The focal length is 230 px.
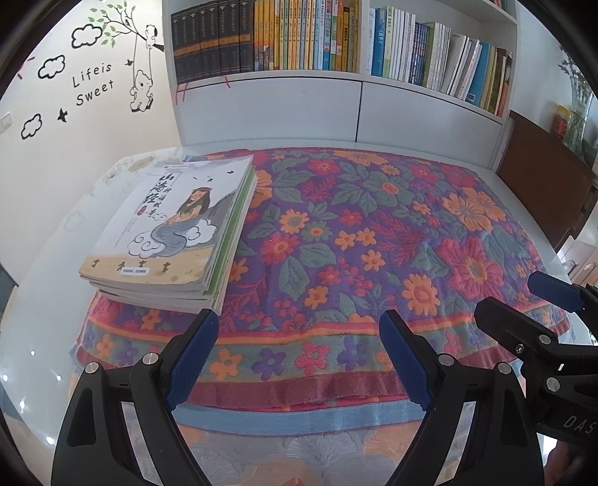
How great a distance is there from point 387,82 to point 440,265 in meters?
0.468

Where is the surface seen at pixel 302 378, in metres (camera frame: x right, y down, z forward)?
(0.005, 0.108, 0.171)

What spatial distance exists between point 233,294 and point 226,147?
0.441 m

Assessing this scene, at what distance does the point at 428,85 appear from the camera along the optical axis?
0.435 m

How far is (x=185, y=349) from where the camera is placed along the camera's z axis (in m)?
0.077

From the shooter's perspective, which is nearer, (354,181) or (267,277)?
(267,277)

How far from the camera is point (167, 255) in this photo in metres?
0.182

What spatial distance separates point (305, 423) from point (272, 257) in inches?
7.08

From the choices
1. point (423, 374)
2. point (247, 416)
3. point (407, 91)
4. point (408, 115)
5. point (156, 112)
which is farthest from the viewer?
point (156, 112)

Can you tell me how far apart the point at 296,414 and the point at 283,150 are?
1.605 ft

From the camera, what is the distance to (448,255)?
0.265m

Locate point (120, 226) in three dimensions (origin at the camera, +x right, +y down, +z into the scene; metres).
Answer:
(-0.207, -0.027, 0.210)

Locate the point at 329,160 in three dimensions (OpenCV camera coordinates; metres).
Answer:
(0.065, -0.179, 0.433)

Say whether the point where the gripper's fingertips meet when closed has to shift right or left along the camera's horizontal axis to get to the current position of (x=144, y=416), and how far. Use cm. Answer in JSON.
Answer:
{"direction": "left", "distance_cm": 4.3}

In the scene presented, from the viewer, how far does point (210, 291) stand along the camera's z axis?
17.8cm

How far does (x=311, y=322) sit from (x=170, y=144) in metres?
2.486

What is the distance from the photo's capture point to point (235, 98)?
18.72 inches

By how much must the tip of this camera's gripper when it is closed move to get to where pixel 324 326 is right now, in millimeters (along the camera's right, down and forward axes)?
(26, 37, 75)

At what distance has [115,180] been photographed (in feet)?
1.516

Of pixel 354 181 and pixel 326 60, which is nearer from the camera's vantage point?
pixel 354 181

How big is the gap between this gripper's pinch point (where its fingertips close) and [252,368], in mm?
89

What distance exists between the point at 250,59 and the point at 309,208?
44.4cm

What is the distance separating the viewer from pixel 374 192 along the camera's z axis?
1.182 ft

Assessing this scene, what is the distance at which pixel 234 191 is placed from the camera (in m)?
0.240

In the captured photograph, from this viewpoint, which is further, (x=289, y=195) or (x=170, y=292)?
(x=289, y=195)

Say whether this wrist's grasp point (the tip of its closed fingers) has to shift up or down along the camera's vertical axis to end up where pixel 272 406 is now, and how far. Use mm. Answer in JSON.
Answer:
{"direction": "down", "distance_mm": 93}

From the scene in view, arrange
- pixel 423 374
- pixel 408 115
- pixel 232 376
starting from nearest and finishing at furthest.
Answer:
pixel 423 374, pixel 232 376, pixel 408 115
